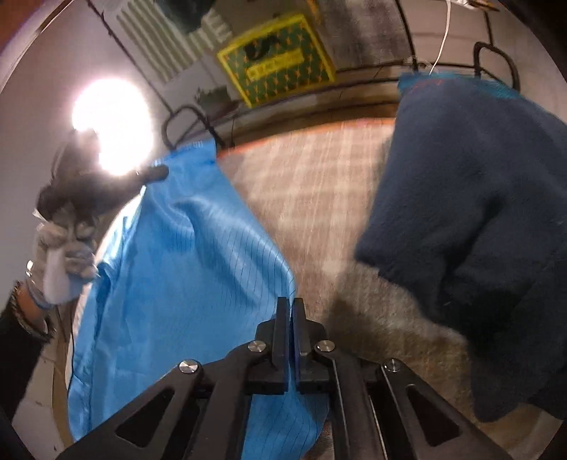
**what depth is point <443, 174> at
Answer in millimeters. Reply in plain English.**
From where the picture was taken, point <443, 174> is about 83 millimeters away.

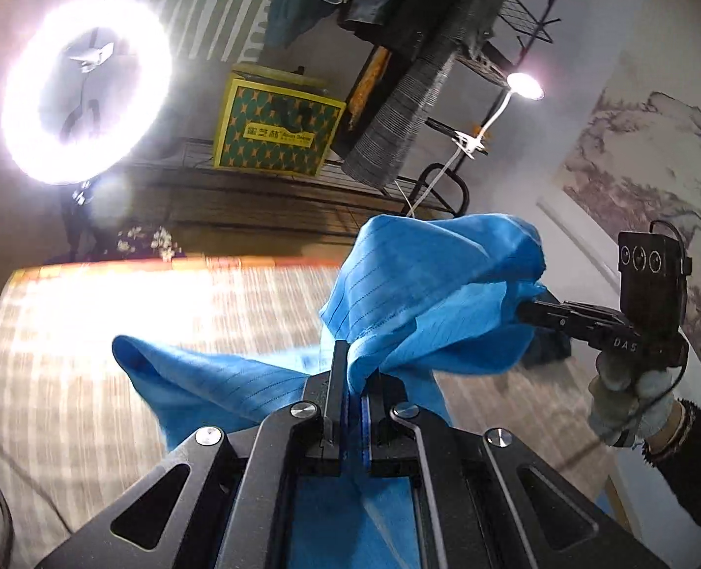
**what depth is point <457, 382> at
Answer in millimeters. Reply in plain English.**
From where the picture was taken, point <457, 382> is about 423 millimeters away.

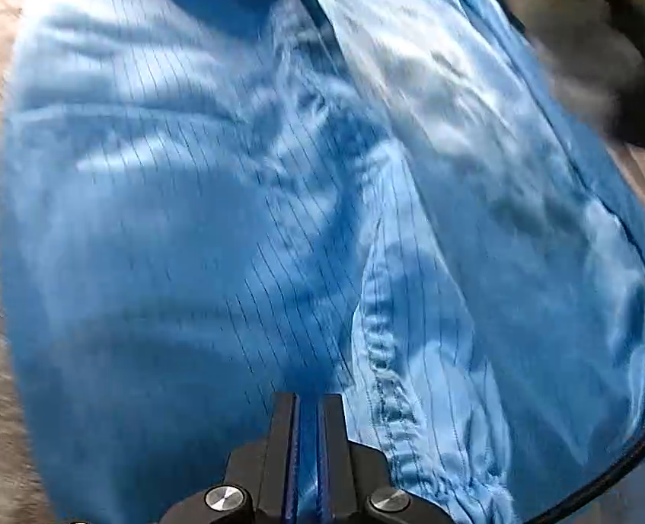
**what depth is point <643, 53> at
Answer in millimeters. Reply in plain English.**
From where the picture was taken, point <643, 53> is about 130 millimeters away.

